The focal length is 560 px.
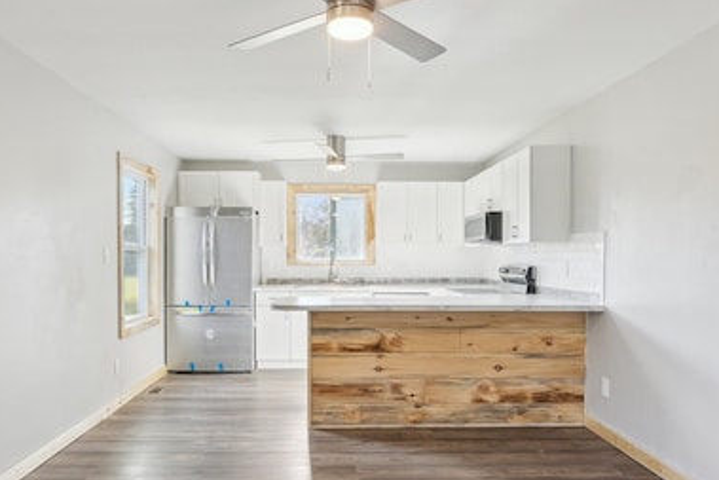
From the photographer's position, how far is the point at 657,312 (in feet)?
10.2

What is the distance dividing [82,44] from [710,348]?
3.42 metres

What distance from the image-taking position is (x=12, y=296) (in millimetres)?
2828

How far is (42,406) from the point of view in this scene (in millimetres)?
3090

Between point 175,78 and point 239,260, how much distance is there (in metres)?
2.49

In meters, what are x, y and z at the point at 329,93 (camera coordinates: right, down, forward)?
(-0.21, -0.95, 3.78)

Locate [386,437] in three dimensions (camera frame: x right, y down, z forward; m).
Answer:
(0.17, 1.31, 3.61)

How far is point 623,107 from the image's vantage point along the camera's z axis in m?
3.55

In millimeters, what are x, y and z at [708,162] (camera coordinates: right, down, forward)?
(1649, -358, 2741)

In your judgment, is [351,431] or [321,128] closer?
[351,431]

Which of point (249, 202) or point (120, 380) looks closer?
point (120, 380)

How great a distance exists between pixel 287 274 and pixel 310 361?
2760mm

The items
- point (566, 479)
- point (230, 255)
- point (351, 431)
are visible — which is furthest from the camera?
point (230, 255)

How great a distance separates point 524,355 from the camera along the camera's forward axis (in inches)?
151

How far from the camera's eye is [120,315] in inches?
168

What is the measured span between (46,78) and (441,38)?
2.24 meters

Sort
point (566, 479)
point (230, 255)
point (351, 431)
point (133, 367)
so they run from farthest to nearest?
1. point (230, 255)
2. point (133, 367)
3. point (351, 431)
4. point (566, 479)

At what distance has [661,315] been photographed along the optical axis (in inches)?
121

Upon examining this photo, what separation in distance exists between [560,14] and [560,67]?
761 mm

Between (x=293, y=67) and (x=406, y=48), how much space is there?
3.81 feet

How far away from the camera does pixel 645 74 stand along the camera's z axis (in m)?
3.31

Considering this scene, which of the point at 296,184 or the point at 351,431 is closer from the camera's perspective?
the point at 351,431

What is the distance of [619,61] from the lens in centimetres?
323
